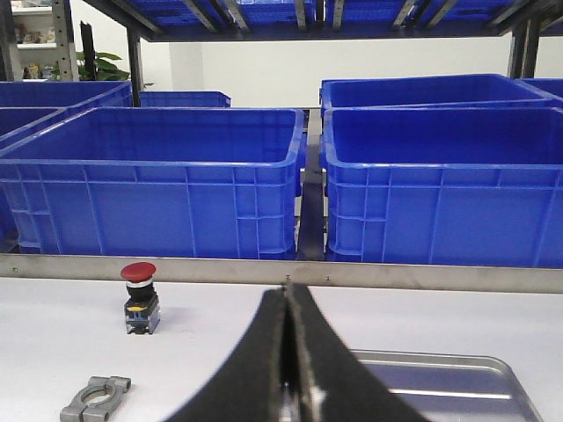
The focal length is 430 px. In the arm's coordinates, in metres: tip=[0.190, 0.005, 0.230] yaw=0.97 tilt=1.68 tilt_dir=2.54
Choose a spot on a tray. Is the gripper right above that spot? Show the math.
Tray: pixel (449, 387)
Where the gripper would land: below the image
Offset right in the image ≈ 0.145 m
Offset up in the image ≈ 0.251 m
Image right, in the arm's axes = (cos(yaw), sin(yaw)) = (cos(0.97), sin(0.97)) = (0.565, 0.825)
Image up, in the arm's axes = (-sin(yaw), cos(yaw)) = (-0.825, 0.565)
Move = offset right × image right + offset up × image up = 0.145 × (0.565, 0.825) + 0.251 × (-0.825, 0.565) = (-0.125, 0.261) m
Target = tip + move = (0.190, 0.005) + (-0.125, 0.261) = (0.065, 0.266) m
Length of the move = √((-0.125)² + 0.261²) = 0.289 m
Lined up (within 0.02 m)? 0.289 ≥ 0.02, so no
